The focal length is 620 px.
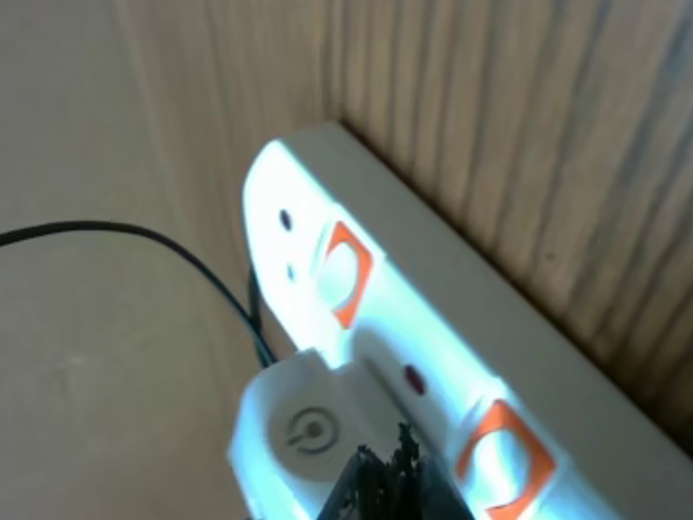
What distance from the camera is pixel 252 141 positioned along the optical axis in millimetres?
239

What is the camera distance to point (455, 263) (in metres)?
0.13

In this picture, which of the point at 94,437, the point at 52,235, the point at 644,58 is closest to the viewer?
the point at 644,58

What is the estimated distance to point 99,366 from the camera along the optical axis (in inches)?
23.10

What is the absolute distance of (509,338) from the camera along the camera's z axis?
0.11 m

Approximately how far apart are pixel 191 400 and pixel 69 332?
0.19m

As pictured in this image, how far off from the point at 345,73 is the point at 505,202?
5.9 centimetres

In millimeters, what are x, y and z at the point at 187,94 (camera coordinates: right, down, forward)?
(-72, -77, 294)

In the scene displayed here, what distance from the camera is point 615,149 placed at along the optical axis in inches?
3.47

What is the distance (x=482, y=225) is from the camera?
0.414 ft

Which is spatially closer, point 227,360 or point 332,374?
point 332,374

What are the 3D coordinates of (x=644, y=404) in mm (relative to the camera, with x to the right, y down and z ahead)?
(52, 25, 103)

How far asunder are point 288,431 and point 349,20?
91 mm

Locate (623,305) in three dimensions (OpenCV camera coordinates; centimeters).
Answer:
(4.6, 0.8, 9.9)

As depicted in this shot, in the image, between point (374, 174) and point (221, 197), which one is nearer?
point (374, 174)

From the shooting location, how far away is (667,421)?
0.326 feet

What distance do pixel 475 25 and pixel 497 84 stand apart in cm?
1.1

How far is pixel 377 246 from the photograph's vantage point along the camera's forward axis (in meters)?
0.13

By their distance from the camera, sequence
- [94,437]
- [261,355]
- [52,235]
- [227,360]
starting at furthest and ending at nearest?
[94,437], [227,360], [52,235], [261,355]

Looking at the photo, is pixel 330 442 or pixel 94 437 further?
pixel 94 437

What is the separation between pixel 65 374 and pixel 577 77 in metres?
0.57

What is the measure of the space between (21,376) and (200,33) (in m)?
0.41

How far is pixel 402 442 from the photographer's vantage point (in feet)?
0.39
